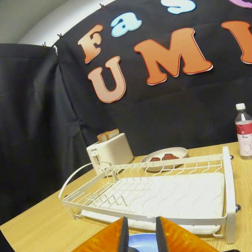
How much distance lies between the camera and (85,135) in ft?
3.949

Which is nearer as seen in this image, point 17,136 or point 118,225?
point 118,225

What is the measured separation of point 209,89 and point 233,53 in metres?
0.254

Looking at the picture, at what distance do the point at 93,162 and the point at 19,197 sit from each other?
624 millimetres

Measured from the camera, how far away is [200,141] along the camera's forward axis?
2.450ft

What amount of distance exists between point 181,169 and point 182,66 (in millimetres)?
558

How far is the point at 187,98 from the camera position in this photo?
0.742 m

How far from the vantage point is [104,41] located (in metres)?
0.925

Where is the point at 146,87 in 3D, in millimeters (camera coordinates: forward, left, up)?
(848, -107, 241)

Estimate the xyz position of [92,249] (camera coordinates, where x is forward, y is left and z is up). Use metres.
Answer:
(0.072, 0.024, -0.088)

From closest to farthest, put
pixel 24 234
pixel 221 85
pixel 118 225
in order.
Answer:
1. pixel 118 225
2. pixel 24 234
3. pixel 221 85

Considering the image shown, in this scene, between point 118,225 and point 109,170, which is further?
point 109,170

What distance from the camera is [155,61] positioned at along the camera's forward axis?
782 mm

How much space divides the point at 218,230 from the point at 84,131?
1130mm

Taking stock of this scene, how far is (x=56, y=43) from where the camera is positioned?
1.188 meters

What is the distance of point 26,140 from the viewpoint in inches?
36.38

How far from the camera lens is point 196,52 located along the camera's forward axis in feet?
2.153
